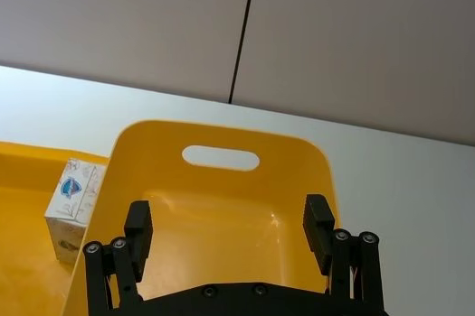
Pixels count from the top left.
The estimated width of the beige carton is 34 mm.
